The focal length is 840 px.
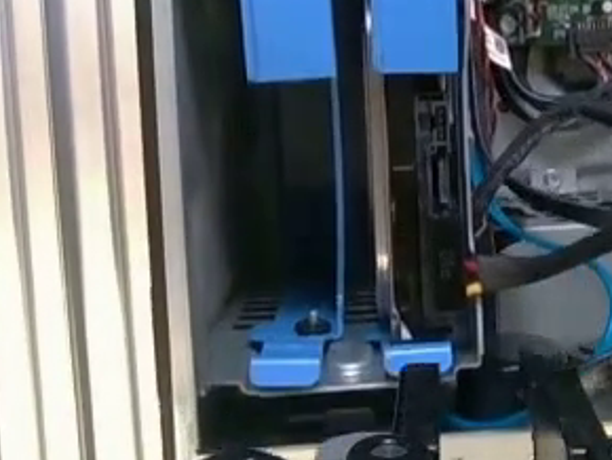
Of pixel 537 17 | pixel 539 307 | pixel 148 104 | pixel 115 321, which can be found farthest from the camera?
pixel 115 321

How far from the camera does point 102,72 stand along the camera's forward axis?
1.161 feet

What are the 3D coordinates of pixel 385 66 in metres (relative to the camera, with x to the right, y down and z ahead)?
(0.019, -0.039, 0.195)

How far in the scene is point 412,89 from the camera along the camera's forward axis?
200mm

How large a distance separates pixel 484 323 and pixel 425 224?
3.0 cm

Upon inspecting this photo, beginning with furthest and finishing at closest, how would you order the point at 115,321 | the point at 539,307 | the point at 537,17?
the point at 115,321
the point at 537,17
the point at 539,307

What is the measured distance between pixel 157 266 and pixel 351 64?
7.0 cm

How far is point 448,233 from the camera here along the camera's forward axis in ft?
0.667

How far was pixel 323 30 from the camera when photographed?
195 millimetres

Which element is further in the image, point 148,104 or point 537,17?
point 537,17

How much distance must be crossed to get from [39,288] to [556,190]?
218 millimetres

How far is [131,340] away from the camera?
36.7cm

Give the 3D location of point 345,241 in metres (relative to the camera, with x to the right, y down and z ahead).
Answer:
(0.012, 0.003, 0.243)

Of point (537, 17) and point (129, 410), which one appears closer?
point (537, 17)

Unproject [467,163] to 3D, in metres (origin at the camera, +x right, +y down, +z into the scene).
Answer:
(0.040, -0.016, 0.204)

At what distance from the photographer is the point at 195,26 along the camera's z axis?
20.6 centimetres

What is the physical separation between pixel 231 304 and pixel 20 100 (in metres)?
0.149

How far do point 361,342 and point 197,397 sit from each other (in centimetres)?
4.6

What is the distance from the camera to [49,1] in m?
0.351

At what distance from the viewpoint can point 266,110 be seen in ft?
1.117

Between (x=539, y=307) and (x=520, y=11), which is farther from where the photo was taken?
(x=520, y=11)

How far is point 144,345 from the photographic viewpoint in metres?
0.367

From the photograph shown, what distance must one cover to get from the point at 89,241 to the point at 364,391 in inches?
7.49
